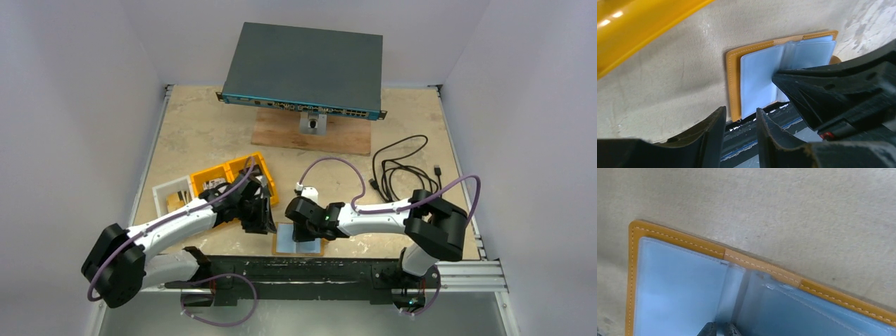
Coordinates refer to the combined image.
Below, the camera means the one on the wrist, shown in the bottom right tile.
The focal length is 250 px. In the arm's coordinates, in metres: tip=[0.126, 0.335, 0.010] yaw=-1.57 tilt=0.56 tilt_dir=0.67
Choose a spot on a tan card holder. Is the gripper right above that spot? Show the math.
Tan card holder: pixel (671, 233)
Spot straight below the gripper: (723, 325)
Error right in the picture ≈ -0.030 m
Error up in the picture ≈ 0.056 m
Picture right, in the arm's axes = (cos(yaw), sin(yaw)) = (cos(-1.57), sin(-1.57)) = (0.001, -1.000)
Picture up, in the arm's axes = (-sin(yaw), cos(yaw)) = (1.000, 0.001)
Move = error right · picture right + error up · picture up = -0.030 · (0.001, -1.000) + 0.056 · (1.000, 0.001) = (0.056, 0.030) m
Goal = tip + move = (0.126, 0.335) + (0.056, 0.030) = (0.182, 0.365) m
Length of the move = √(0.056² + 0.030²) = 0.064 m
Lined up (within 0.02 m)? 0.064 ≥ 0.02, so no
